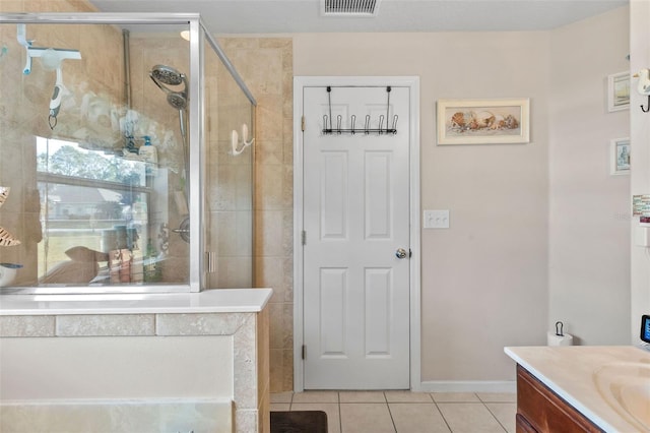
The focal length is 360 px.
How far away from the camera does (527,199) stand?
249 cm

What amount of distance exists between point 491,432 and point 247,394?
5.61ft

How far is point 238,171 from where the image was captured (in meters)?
2.02

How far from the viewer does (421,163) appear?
2486 mm

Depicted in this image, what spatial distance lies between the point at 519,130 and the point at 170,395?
2538mm

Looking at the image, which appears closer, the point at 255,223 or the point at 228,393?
the point at 228,393

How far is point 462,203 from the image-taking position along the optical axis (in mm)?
2498

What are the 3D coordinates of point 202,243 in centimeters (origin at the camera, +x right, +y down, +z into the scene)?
(-45, 10, 131)

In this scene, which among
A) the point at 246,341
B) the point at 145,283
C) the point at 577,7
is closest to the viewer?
the point at 246,341

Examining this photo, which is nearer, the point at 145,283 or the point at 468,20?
the point at 145,283

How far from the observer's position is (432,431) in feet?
6.77

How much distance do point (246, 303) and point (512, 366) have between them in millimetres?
2226

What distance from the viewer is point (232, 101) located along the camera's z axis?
6.18 ft

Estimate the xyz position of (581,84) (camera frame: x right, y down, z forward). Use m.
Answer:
(1.66, -0.85, 2.33)

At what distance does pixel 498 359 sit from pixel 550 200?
1157 millimetres

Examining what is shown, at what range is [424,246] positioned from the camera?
2496mm

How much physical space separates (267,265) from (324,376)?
861mm

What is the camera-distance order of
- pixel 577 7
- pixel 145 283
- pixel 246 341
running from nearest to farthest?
pixel 246 341 → pixel 145 283 → pixel 577 7

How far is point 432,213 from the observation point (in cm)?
249

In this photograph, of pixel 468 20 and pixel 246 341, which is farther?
pixel 468 20

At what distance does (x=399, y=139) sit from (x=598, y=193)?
129cm

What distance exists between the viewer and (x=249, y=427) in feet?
3.44

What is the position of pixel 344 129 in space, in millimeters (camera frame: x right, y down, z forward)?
(137, -599, 2475)
